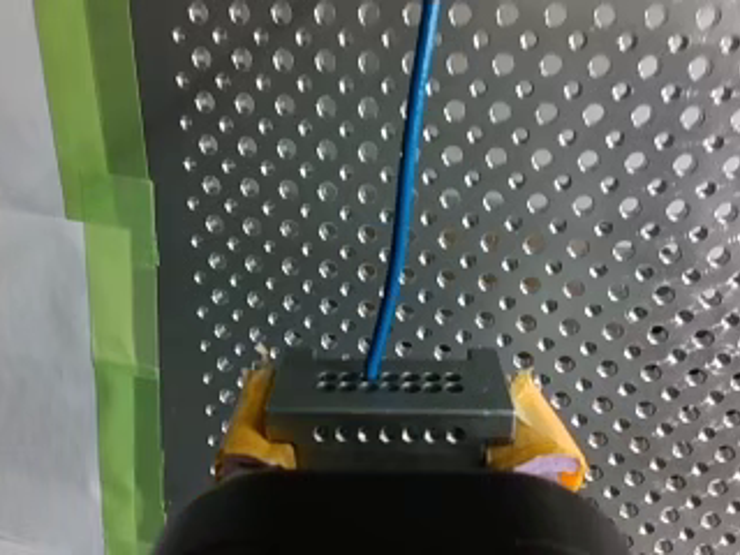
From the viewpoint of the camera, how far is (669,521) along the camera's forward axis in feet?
1.172

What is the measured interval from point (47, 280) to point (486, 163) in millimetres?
250

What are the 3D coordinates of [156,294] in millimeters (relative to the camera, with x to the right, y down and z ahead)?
(-115, 9, 377)

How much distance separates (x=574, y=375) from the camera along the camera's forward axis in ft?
1.121

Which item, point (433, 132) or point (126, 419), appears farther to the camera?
point (126, 419)

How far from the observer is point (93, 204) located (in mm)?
368

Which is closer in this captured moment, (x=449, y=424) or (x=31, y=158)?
(x=449, y=424)

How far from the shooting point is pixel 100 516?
44.0 centimetres

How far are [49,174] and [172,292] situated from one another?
0.285 ft

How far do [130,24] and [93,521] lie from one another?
0.302m

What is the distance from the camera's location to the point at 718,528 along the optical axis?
0.352 meters

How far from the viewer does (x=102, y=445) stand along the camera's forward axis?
1.376ft

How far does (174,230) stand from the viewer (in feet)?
1.189

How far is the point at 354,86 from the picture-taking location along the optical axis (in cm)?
32.1

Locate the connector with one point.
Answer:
(391, 391)

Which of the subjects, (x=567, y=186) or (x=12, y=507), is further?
(x=12, y=507)

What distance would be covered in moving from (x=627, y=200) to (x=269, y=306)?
184mm

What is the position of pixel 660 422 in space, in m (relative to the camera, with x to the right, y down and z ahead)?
(0.143, 0.071, 0.340)
